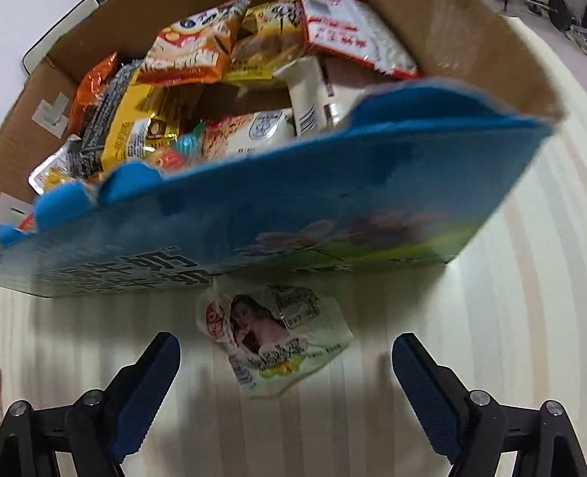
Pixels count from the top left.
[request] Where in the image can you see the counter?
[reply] x=527, y=313
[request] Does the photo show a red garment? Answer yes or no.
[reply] No
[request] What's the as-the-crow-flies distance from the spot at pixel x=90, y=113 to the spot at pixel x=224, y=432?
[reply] 305 mm
